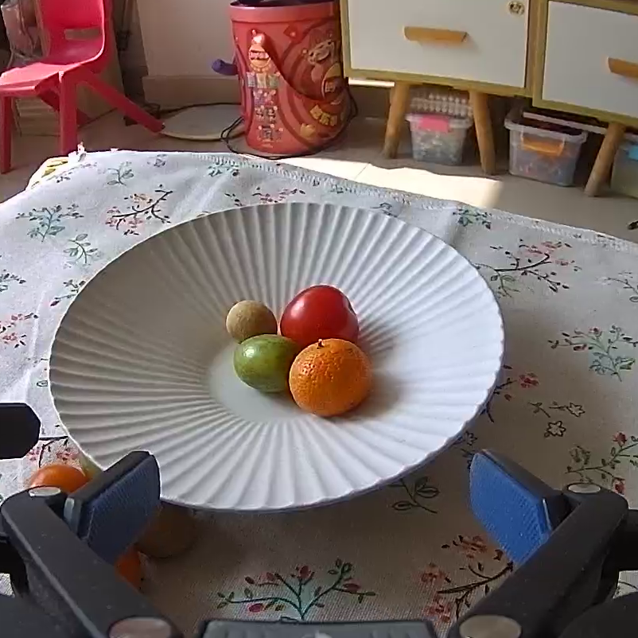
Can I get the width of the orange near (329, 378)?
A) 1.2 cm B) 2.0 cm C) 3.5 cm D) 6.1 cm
C

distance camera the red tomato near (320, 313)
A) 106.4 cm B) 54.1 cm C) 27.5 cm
C

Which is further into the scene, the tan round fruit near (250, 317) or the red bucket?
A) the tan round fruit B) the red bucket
B

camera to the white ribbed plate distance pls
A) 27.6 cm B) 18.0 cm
A

